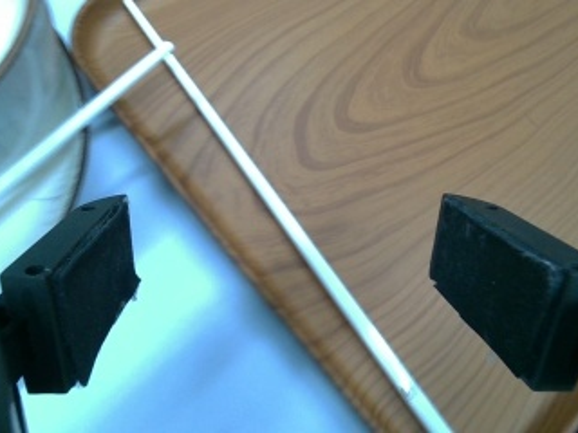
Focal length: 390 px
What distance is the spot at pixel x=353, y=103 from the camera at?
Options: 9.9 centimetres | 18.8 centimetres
18.8 centimetres
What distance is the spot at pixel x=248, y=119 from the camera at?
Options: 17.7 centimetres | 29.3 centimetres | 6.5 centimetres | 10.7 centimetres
17.7 centimetres
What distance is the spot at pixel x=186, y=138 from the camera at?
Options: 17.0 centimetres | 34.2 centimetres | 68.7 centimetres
17.0 centimetres
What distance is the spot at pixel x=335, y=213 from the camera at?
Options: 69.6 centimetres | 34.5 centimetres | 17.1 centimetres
17.1 centimetres
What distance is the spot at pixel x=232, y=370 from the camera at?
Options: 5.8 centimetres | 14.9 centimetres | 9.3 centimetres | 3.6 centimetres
14.9 centimetres
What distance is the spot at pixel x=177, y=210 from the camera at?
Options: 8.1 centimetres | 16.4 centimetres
16.4 centimetres
